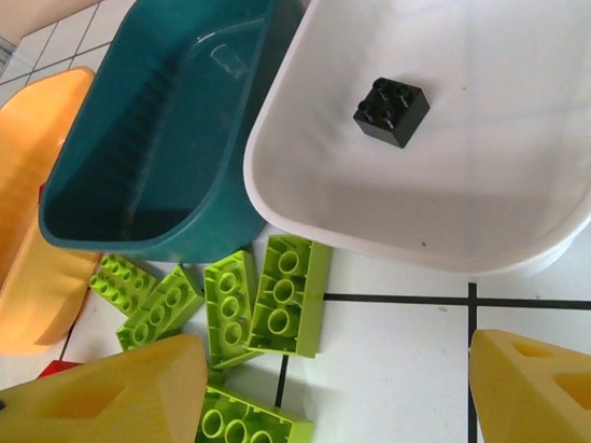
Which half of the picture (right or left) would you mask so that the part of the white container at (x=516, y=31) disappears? right
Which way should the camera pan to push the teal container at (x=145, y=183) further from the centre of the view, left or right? right
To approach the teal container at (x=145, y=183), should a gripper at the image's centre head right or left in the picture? left
